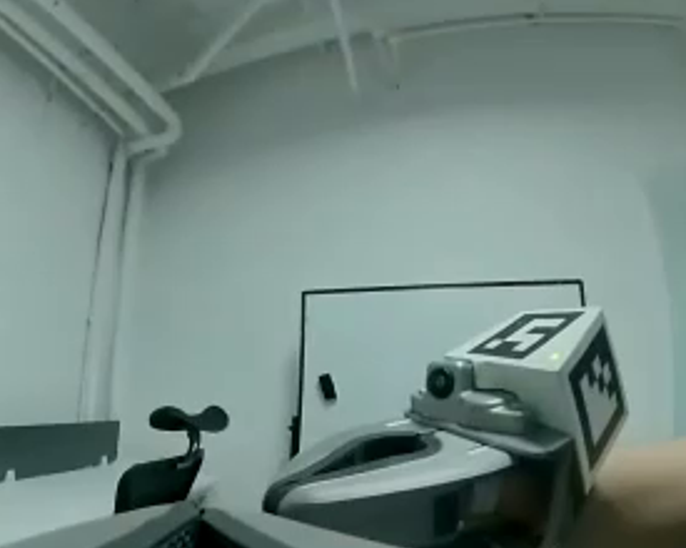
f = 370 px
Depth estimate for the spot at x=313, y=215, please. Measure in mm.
2133 mm
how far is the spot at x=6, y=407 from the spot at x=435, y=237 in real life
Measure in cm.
223.0 cm
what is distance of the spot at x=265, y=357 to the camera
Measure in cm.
188.6 cm
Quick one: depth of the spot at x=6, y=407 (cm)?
110.5 cm
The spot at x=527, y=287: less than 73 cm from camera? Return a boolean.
false
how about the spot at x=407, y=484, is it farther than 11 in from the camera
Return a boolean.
false
